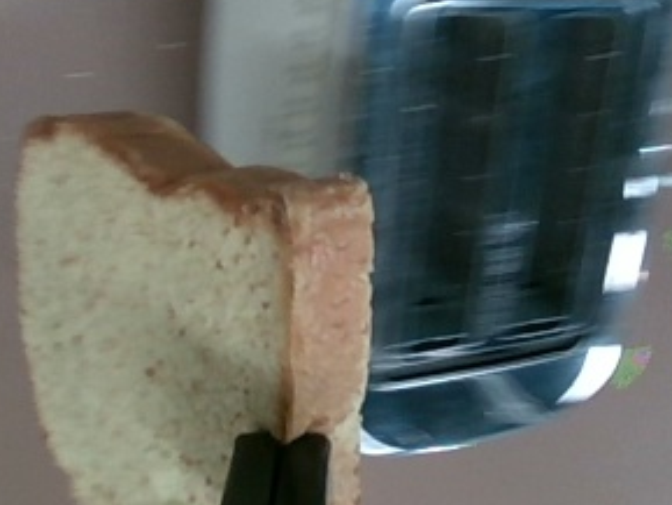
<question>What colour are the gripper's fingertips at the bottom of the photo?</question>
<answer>Black</answer>
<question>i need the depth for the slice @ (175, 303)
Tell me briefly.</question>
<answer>The distance from the camera to the slice @ (175, 303) is 6.7 inches.</answer>
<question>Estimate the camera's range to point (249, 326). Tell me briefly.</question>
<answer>Point (249, 326) has a depth from the camera of 6.2 inches.</answer>
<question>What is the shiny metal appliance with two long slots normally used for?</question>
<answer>Toasting bread</answer>
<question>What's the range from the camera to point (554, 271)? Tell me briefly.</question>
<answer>The z-distance from the camera to point (554, 271) is 15.4 inches.</answer>
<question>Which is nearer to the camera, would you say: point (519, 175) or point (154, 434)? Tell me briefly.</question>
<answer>Looking at point (519, 175) and point (154, 434), the camera sits closer to point (154, 434).</answer>
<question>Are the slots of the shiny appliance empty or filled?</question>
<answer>The slots look empty.</answer>
